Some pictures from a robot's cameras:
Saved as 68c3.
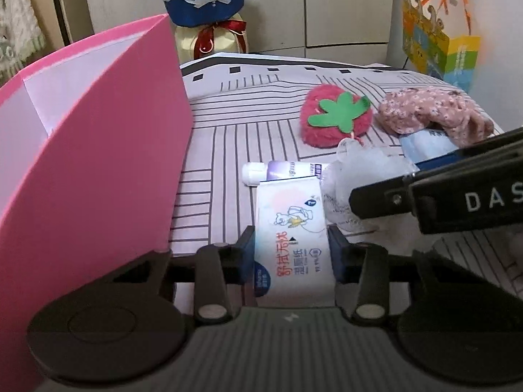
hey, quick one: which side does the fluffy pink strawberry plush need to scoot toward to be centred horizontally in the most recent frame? Left
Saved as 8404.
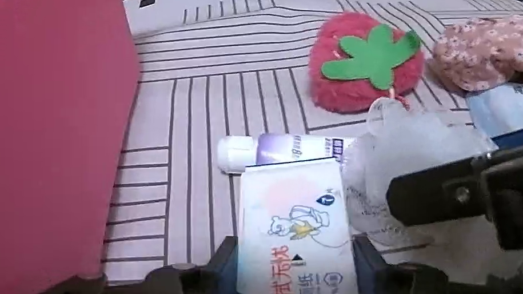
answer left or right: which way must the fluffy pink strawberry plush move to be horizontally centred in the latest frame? Left
